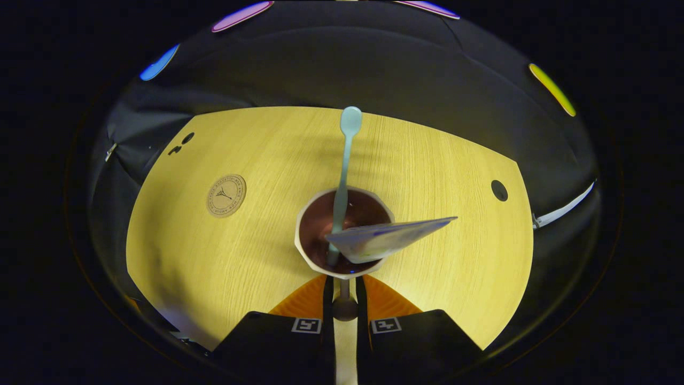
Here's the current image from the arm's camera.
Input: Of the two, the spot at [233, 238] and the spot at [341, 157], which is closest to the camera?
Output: The closer one is the spot at [233, 238].
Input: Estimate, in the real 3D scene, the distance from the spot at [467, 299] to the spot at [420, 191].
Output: Somewhere around 23 centimetres.
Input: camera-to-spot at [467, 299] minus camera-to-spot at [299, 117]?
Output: Approximately -18 centimetres.
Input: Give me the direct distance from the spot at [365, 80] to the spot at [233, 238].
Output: Looks like 38 centimetres.
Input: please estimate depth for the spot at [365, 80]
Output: About 24 centimetres.
